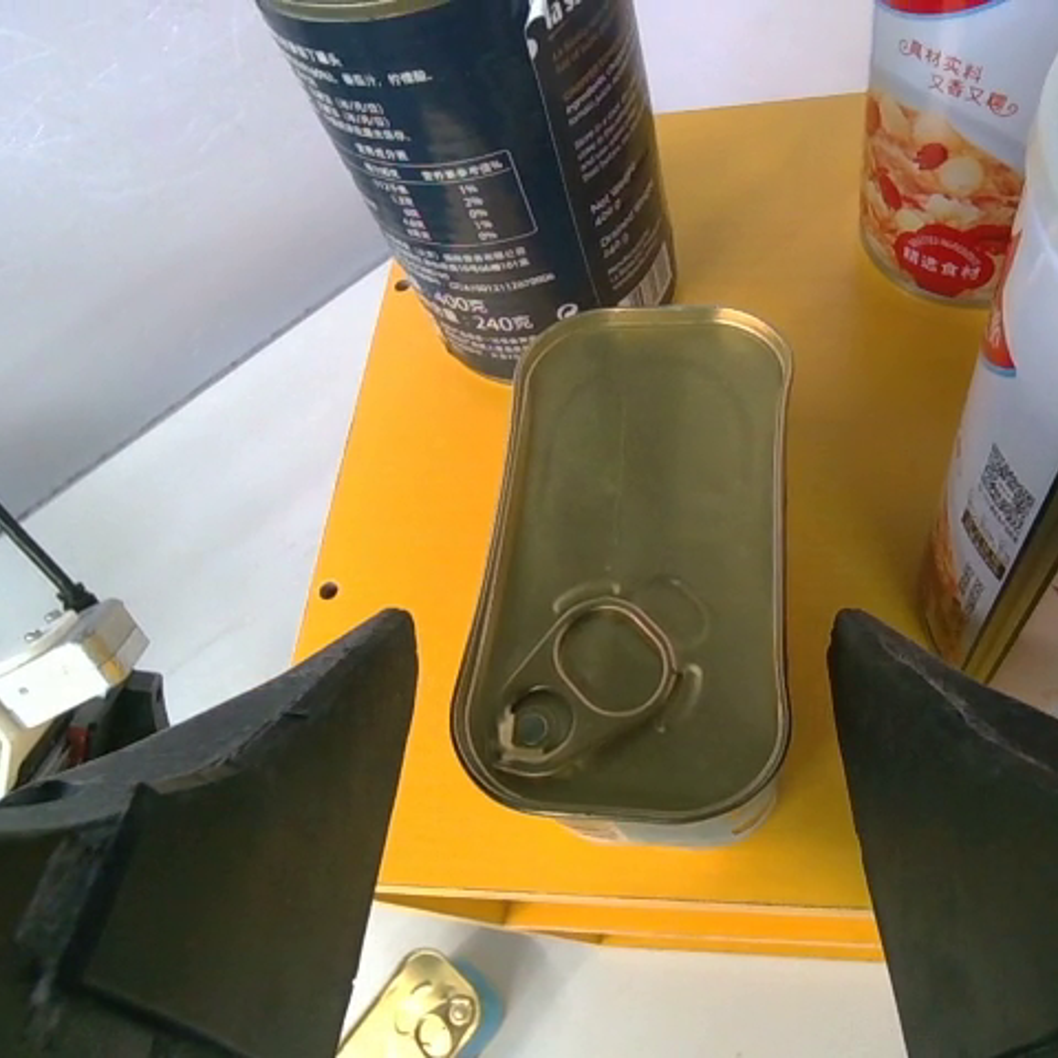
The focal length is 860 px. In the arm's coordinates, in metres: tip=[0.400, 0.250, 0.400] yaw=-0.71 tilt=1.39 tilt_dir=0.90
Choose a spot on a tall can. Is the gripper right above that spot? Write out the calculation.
Tall can: pixel (490, 126)
Spot straight below the gripper: (622, 625)
Error right in the picture ~ -0.019 m
Error up in the picture ~ 0.090 m
Picture right, in the arm's axes = (cos(yaw), sin(yaw)) = (cos(-0.71), sin(-0.71)) = (0.758, -0.652)
Picture up, in the arm's axes = (-sin(yaw), cos(yaw)) = (0.652, 0.758)
Move = error right * picture right + error up * picture up = -0.019 * (0.758, -0.652) + 0.090 * (0.652, 0.758) = (0.044, 0.081) m
New position = tip + move = (0.400, 0.250) + (0.044, 0.081) = (0.444, 0.331) m
Length of the move = sqrt(0.044**2 + 0.081**2) = 0.092 m
Lined up (within 0.02 m)? 0.092 >= 0.02, so no
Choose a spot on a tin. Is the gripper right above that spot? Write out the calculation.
Tin: pixel (618, 693)
Spot straight below the gripper: (622, 625)
Error right in the picture ~ -0.001 m
Error up in the picture ~ -0.013 m
Picture right, in the arm's axes = (cos(yaw), sin(yaw)) = (cos(-0.71), sin(-0.71)) = (0.758, -0.652)
Picture up, in the arm's axes = (-sin(yaw), cos(yaw)) = (0.652, 0.758)
Move = error right * picture right + error up * picture up = -0.001 * (0.758, -0.652) + (-0.013) * (0.652, 0.758) = (-0.009, -0.009) m
New position = tip + move = (0.400, 0.250) + (-0.009, -0.009) = (0.391, 0.241) m
Length of the move = sqrt((-0.009)**2 + (-0.009)**2) = 0.013 m
Lined up (within 0.02 m)? 0.013 < 0.02, so yes
